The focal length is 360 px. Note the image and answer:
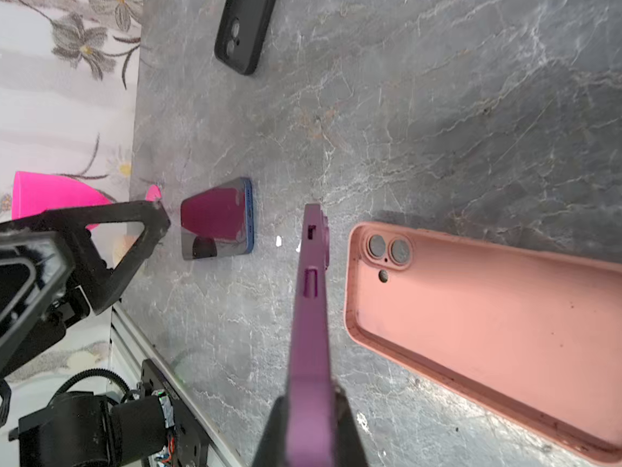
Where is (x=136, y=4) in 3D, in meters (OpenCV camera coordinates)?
(-0.322, -0.396, 0.648)

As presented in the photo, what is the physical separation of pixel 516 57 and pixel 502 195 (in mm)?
63

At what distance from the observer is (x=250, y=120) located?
1.163ft

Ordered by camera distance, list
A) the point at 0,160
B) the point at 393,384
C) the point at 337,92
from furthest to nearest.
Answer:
the point at 0,160
the point at 337,92
the point at 393,384

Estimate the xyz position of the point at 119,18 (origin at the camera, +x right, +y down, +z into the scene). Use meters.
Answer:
(-0.346, -0.364, 0.637)

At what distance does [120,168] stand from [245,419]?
0.53 m

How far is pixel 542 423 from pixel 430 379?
0.05 meters

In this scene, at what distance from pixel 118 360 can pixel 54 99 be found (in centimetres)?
43.9

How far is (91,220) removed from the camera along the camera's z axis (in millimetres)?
214

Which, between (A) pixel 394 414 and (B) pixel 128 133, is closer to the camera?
(A) pixel 394 414

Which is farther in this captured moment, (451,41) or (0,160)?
(0,160)

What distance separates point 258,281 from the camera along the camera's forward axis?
0.34 m

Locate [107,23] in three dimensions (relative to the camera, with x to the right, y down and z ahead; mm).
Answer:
(-362, -351, 628)

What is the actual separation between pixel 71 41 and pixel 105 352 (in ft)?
1.76

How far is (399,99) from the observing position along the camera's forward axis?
0.23m

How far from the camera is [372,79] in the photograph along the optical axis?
0.24 metres

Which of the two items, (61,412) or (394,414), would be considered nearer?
(394,414)

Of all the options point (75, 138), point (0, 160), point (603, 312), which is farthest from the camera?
point (75, 138)

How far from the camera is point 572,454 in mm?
163

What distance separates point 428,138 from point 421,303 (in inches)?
3.51

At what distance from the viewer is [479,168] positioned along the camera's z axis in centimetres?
18.9

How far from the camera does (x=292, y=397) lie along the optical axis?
0.215ft

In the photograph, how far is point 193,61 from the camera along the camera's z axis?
45.7 centimetres
